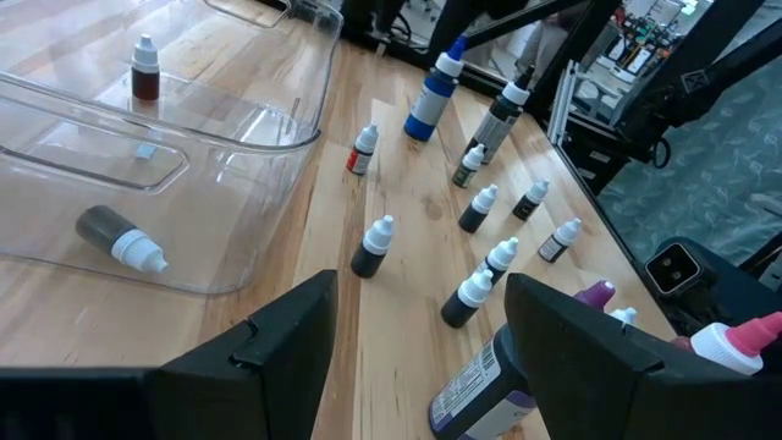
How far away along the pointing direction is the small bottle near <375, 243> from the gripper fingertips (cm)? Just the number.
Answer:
13.8
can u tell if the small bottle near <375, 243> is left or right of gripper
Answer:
left
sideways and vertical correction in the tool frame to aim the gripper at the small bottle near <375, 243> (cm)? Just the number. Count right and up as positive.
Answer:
(-2.3, -4.3)
